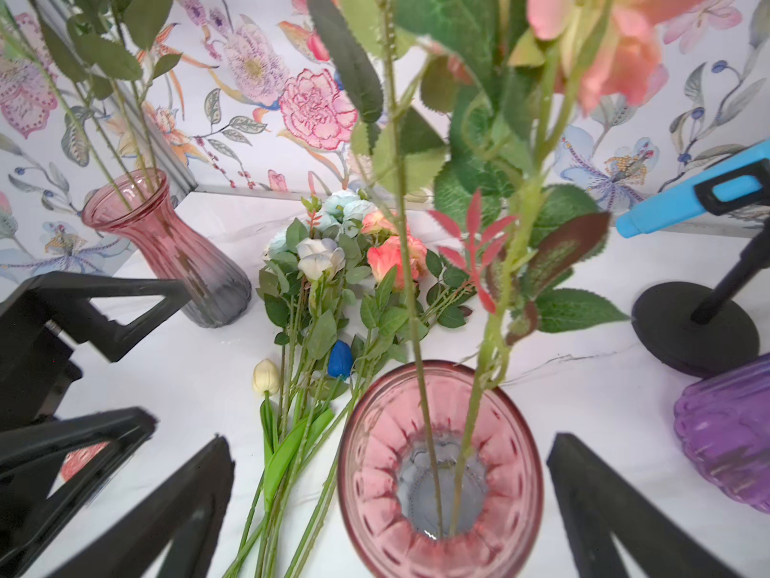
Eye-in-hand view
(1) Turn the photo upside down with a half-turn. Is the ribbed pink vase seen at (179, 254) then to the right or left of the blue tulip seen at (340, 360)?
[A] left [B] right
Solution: B
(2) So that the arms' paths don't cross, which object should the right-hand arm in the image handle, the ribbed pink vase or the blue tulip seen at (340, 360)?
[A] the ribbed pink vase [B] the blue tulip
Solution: B
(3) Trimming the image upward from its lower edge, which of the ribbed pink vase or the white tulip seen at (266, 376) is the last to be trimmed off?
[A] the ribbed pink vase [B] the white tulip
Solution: A
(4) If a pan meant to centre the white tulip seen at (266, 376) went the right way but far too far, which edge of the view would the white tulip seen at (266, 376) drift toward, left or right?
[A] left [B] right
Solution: B
